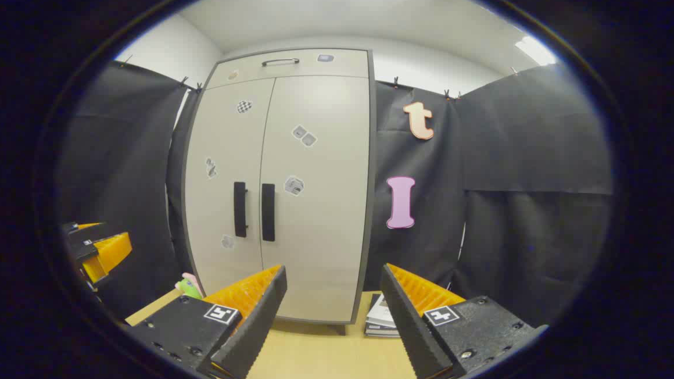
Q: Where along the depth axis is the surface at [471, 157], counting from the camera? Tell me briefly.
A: Roughly 0.907m.
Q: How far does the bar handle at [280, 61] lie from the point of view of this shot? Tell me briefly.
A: Estimated at 0.406m.
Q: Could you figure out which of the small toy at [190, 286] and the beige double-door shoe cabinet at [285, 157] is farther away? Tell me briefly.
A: My answer is the small toy.
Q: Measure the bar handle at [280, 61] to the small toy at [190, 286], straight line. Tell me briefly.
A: It's about 0.953m.
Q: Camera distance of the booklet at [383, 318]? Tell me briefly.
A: Estimated at 0.475m.
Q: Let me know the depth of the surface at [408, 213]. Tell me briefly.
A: 0.934m from the camera.
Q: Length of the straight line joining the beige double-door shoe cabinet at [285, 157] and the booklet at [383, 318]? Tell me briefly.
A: About 0.640m.
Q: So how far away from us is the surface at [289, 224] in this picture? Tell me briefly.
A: Estimated at 0.400m.
